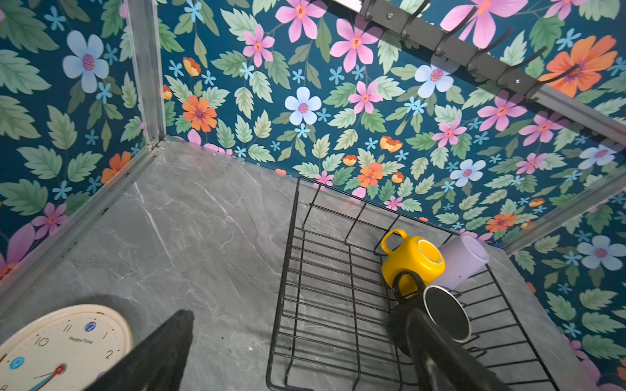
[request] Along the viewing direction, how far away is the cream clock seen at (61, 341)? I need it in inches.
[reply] Estimated at 10 inches.
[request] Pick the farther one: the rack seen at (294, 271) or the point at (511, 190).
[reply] The point at (511, 190).
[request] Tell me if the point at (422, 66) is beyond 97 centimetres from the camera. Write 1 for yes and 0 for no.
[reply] 0
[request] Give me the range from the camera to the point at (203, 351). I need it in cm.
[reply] About 31 centimetres from the camera.
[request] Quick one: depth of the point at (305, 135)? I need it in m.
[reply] It's about 0.58 metres away.
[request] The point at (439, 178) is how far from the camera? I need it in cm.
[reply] Estimated at 64 centimetres.
